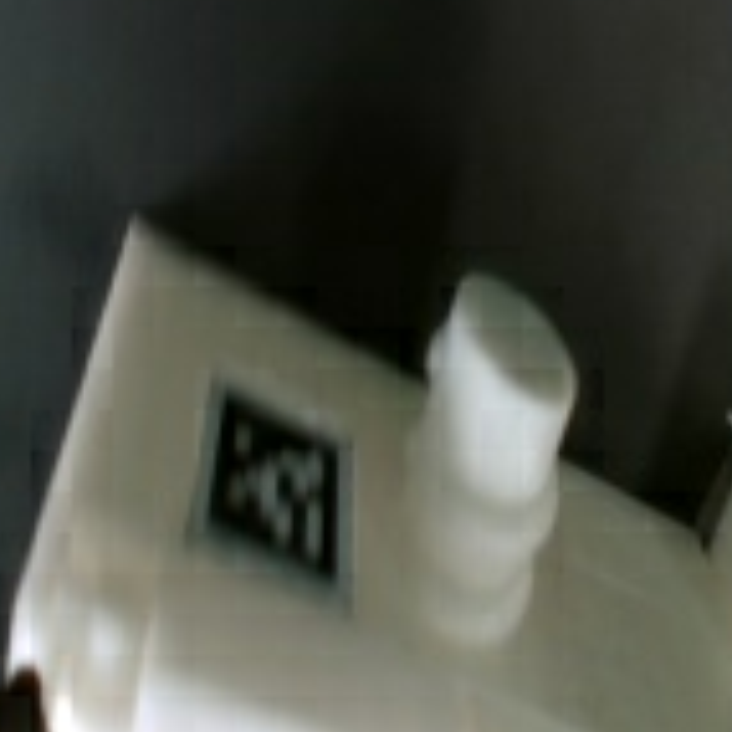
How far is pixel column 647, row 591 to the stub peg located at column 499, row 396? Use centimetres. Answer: approx. 5.2 cm
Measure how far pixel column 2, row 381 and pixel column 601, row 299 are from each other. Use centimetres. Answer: approx. 11.4 cm
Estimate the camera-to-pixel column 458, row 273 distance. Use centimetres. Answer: approx. 15.1 cm
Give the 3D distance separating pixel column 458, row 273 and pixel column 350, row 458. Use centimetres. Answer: approx. 3.1 cm
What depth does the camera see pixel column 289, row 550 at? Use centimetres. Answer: approx. 11.9 cm
